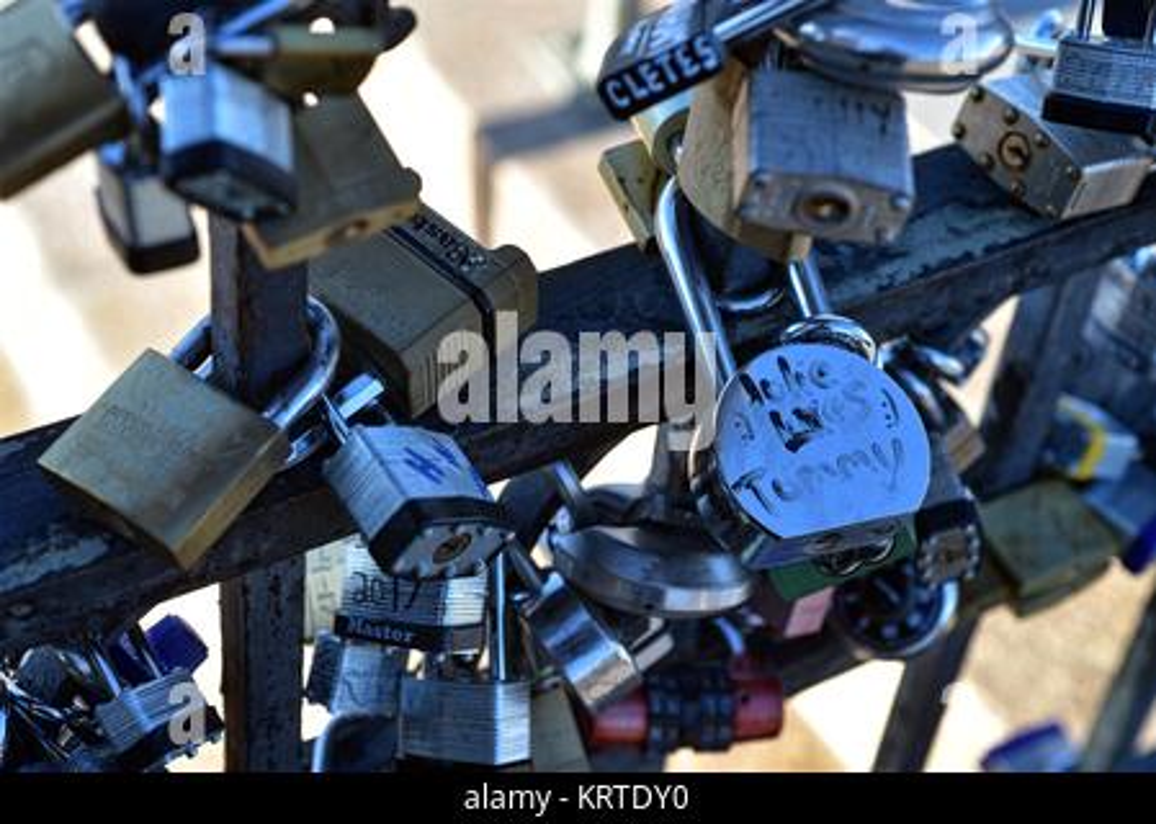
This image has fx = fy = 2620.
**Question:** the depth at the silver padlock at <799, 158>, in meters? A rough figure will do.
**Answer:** 0.53

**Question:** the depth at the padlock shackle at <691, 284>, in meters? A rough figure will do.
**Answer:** 0.63

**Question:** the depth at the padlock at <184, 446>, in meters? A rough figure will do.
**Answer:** 0.56

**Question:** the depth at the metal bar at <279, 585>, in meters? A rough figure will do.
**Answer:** 0.63

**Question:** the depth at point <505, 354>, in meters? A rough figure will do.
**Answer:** 0.62

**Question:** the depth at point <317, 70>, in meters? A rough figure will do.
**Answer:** 0.50

